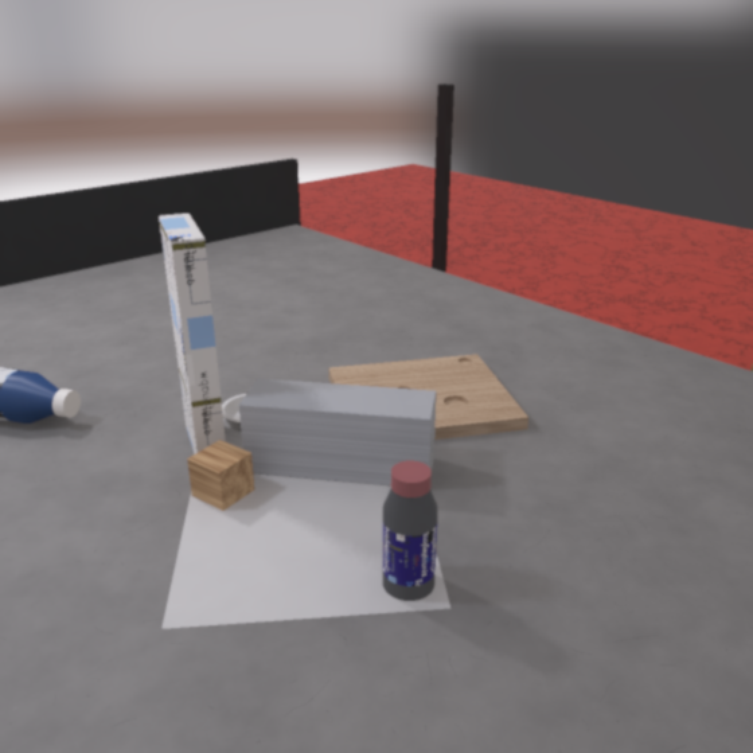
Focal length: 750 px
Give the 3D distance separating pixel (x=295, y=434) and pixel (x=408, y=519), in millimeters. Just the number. 200
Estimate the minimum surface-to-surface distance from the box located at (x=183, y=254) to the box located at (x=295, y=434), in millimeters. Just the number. 22
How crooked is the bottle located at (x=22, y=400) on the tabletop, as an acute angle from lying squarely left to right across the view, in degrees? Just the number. 16
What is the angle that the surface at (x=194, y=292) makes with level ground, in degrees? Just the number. 90
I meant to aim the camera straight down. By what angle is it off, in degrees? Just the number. 64
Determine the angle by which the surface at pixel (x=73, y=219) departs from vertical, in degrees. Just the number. 0
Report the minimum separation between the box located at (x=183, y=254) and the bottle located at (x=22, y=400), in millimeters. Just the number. 119
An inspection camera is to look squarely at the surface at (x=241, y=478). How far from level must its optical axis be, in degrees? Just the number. 0
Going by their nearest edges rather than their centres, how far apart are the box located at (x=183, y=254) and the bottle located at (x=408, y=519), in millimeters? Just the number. 228
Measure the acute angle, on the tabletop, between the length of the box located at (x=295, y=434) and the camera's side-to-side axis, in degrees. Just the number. 9
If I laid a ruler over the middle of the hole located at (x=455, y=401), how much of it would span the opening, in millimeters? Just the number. 29
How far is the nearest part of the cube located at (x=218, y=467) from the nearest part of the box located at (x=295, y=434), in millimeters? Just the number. 15
